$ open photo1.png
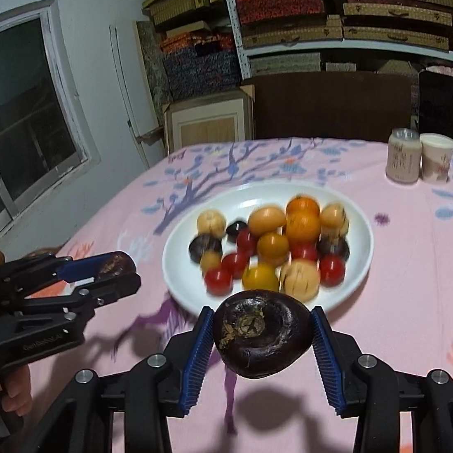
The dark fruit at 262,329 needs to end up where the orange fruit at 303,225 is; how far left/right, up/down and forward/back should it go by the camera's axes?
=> Right: 4.7 centimeters, up: 6.1 centimeters, forward: 18.3 centimeters
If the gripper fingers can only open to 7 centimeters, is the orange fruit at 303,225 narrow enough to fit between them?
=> Yep
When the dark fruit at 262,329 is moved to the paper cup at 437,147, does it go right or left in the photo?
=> Right
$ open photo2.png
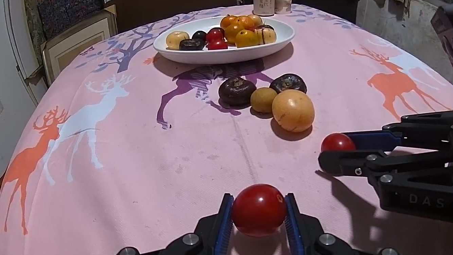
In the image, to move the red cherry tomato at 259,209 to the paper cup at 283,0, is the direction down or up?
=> Up
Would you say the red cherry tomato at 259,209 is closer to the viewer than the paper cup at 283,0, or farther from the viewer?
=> Closer
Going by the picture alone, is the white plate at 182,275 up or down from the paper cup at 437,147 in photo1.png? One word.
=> Down
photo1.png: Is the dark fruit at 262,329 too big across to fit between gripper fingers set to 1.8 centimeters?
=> Yep
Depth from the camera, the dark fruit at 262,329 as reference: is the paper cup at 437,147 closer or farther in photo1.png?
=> Farther
